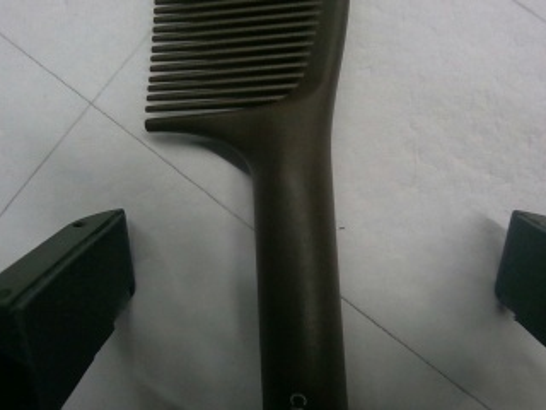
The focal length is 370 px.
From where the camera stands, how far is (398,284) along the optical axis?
97 millimetres

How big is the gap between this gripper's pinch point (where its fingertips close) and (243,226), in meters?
0.023

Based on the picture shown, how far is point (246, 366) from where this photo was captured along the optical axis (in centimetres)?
9.6

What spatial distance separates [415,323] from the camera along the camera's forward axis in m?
0.097

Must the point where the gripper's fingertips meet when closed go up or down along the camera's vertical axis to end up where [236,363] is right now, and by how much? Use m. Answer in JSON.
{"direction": "down", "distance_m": 0.033}

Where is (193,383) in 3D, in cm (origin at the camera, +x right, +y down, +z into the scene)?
(-2.1, 4.6, 9.6)

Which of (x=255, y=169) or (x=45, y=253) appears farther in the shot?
(x=255, y=169)

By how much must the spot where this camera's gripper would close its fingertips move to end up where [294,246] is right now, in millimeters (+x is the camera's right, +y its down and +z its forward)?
(-6, 1, -31)

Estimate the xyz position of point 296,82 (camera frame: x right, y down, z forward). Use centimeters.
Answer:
(0.6, -3.0, 9.1)

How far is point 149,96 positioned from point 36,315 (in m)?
0.062

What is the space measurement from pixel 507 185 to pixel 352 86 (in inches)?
1.96

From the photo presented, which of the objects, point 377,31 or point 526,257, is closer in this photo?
point 526,257

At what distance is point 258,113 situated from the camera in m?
0.090

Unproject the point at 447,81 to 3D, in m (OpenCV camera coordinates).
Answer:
(0.048, -0.034, 0.101)

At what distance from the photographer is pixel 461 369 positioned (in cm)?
9.6

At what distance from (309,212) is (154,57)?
0.059 meters

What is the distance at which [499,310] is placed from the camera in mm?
97

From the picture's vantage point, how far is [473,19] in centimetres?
10.2

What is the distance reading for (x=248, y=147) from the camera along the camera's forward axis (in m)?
0.090

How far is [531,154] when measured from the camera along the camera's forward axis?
0.099 metres

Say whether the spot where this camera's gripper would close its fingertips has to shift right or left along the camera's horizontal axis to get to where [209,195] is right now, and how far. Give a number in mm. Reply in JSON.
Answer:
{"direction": "left", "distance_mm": 28}

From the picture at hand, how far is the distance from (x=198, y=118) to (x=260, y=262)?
39 mm

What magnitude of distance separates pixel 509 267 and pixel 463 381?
1.41 inches

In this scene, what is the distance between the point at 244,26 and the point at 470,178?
7.2 cm

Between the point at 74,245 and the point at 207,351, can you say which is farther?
the point at 207,351
